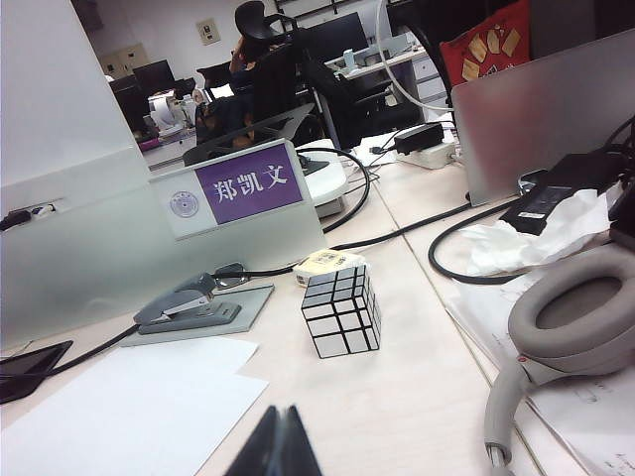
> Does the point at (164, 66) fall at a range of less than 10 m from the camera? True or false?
true
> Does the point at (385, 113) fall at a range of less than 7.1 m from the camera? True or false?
true
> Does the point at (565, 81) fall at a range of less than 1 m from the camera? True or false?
true
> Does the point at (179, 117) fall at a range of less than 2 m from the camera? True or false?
false
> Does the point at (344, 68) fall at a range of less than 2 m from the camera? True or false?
false
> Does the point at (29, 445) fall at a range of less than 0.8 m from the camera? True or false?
true
